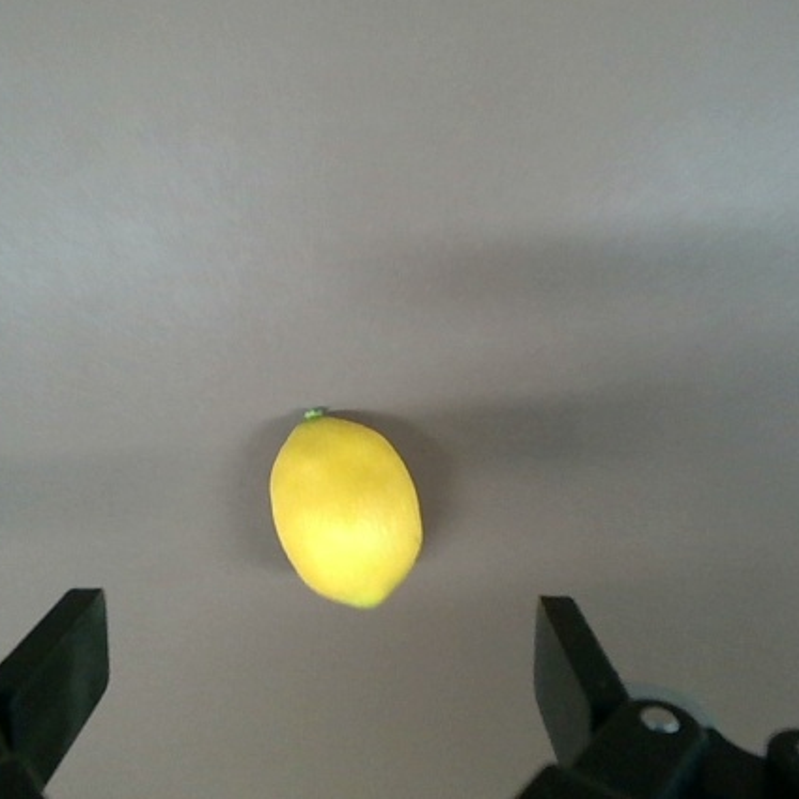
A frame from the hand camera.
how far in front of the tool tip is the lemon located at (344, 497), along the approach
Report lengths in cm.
It's 12.2 cm.
